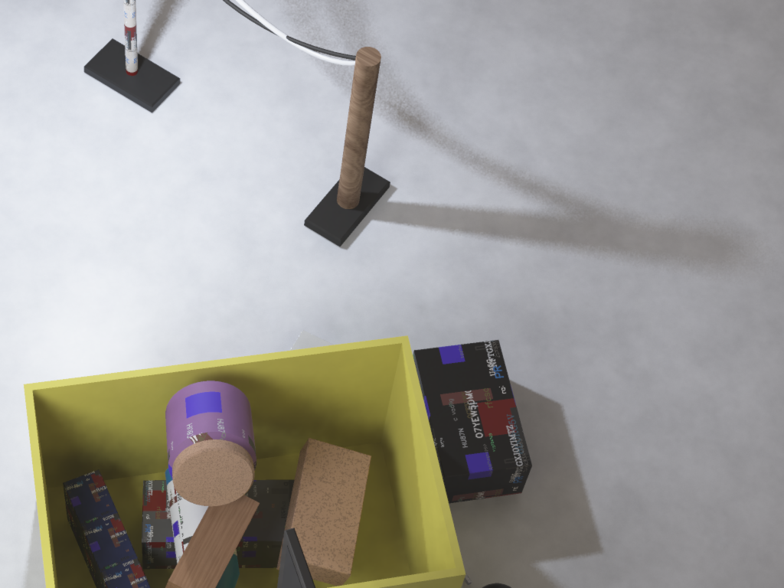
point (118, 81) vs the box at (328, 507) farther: point (118, 81)
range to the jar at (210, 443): 1.63 m
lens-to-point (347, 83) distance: 2.20 m
